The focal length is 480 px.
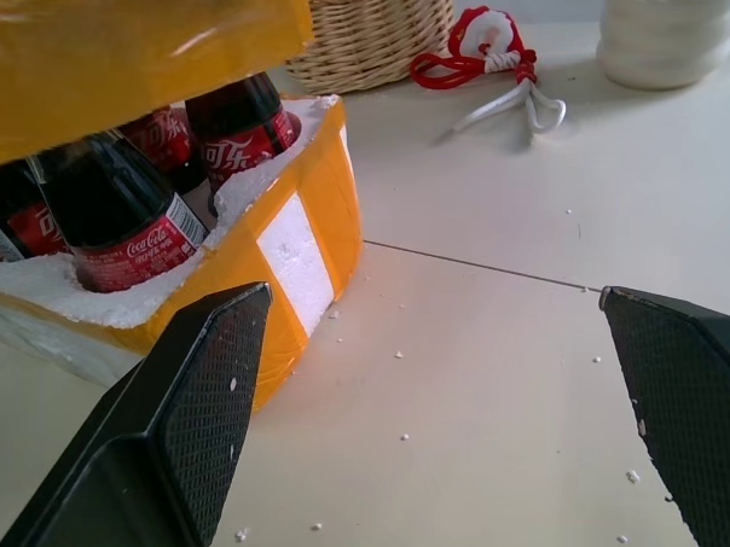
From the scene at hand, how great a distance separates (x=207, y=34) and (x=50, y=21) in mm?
42

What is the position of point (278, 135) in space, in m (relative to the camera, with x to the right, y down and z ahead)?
(-0.042, -0.067, 0.234)

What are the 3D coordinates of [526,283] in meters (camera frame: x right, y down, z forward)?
(0.093, 0.006, 0.273)

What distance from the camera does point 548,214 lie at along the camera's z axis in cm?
30.9

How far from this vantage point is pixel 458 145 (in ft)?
1.27

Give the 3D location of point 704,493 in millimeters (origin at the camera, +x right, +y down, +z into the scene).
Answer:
(50, 33, 70)

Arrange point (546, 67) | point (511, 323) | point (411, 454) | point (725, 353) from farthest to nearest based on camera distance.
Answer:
point (546, 67), point (511, 323), point (411, 454), point (725, 353)

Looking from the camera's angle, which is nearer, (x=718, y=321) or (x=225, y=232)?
(x=718, y=321)

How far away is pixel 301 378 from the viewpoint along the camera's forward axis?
25.9cm

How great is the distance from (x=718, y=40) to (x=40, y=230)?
46.7cm

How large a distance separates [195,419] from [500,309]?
221 mm

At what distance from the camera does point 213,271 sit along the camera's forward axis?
0.615ft

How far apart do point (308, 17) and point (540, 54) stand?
0.39 m

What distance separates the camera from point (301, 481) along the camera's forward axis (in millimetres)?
221

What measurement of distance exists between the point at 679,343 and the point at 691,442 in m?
0.01

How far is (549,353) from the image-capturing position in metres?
0.24

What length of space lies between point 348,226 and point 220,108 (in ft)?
0.32

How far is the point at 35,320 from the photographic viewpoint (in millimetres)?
221

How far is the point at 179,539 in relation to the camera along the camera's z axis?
0.215 feet

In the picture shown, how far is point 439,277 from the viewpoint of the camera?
29.1 centimetres

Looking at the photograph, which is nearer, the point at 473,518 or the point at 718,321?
the point at 718,321

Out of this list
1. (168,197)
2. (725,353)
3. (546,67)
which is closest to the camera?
(725,353)

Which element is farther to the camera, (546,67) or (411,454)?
(546,67)
